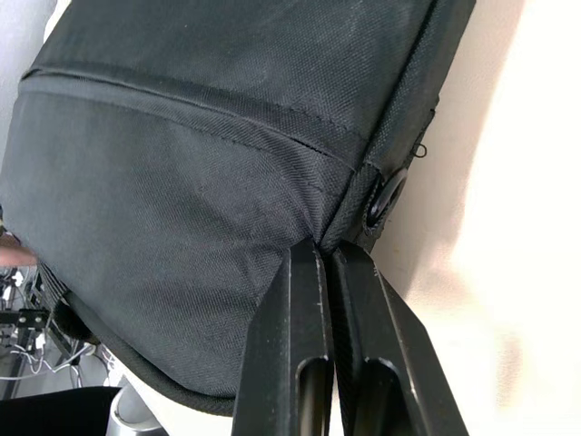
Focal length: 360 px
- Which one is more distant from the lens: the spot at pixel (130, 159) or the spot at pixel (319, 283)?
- The spot at pixel (130, 159) sits farther back.
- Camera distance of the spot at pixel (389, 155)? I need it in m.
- It's about 0.091 m away.
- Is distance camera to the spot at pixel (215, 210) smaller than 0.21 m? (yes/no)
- yes
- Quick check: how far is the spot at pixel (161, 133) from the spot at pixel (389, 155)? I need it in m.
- Best guess: 0.087 m.
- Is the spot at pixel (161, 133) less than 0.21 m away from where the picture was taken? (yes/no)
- yes
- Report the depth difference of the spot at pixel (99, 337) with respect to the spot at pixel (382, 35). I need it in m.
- My estimate is 0.078 m.
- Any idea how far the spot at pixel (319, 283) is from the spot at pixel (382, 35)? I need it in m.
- Looks like 0.067 m.
